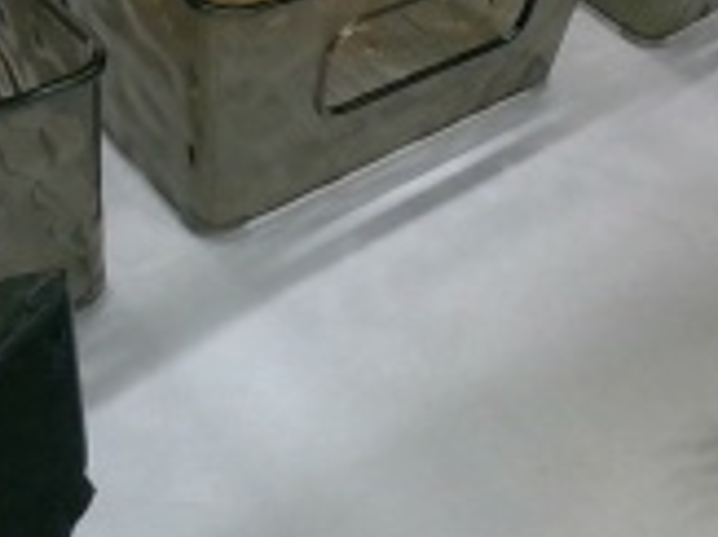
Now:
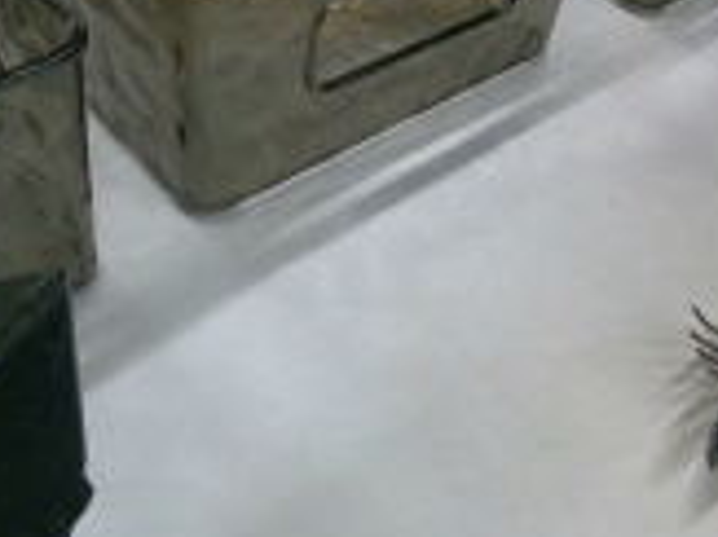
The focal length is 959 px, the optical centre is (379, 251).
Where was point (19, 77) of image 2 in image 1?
[37, 98]
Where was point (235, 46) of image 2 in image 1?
[248, 69]
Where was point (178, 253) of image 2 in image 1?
[185, 272]
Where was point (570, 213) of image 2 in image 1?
[571, 240]
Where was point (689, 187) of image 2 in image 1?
[688, 216]
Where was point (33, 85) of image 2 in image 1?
[49, 106]
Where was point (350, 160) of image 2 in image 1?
[355, 183]
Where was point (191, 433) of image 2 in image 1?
[195, 452]
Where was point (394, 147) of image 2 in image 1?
[398, 171]
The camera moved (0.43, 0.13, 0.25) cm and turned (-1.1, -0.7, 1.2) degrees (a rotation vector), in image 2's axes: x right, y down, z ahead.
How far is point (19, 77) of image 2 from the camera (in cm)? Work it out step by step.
Match in image 1: (37, 98)
Lens distortion: small
With the camera's turn undone = (37, 98) rotated by (1.1, 0.7, -1.2) degrees = (46, 87)
Shift in x = 46 - 19 = 27 px
Pixels from centre = 46 - 379 = -333 px
Depth = (focal length × move right - pixels from centre × move ahead) / shift = (959 × 0.43 - (-333) × 0.25) / 27 = (412.37 - (-83.25)) / 27 = 495.62 / 27 = 18.4 cm
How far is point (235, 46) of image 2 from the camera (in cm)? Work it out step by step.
Match in image 1: (248, 69)
Lens distortion: small
With the camera's turn undone = (248, 69) rotated by (1.1, 0.7, -1.2) degrees = (255, 53)
Shift in x = 255 - 235 = 20 px
Pixels from centre = 255 - 379 = -124 px
Depth = (focal length × move right - pixels from centre × move ahead) / shift = (959 × 0.43 - (-124) × 0.25) / 20 = (412.37 - (-31)) / 20 = 443.37 / 20 = 22.2 cm
